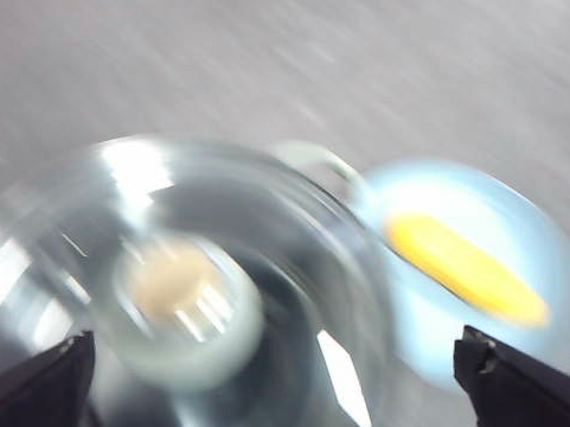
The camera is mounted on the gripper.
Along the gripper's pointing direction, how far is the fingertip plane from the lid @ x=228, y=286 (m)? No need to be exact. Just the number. 0.11
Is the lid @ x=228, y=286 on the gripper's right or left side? left
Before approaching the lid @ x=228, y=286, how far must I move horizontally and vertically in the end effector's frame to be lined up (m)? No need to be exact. 0.02 left; 0.03 down
